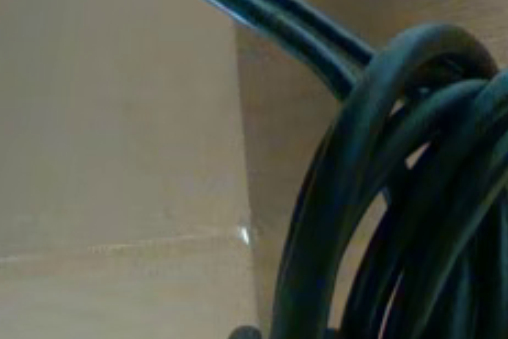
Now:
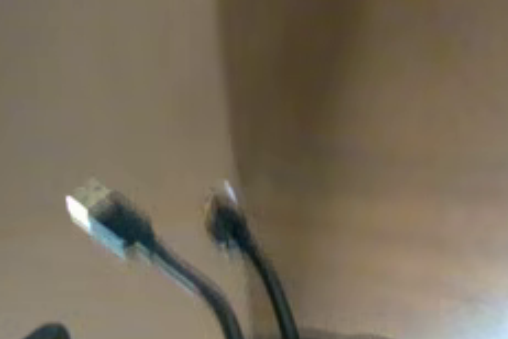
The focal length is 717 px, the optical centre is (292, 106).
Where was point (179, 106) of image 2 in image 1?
[195, 148]
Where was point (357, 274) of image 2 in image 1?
hidden
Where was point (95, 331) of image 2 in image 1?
out of view
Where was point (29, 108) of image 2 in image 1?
[40, 145]
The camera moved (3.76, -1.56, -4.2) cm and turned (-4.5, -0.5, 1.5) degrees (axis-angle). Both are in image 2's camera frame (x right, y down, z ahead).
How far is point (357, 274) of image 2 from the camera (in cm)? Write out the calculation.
In image 1: hidden, so can't triangulate
Depth ≈ 78.6 cm
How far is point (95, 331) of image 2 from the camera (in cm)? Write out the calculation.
In image 1: out of view, so can't triangulate
Depth ≈ 88.4 cm
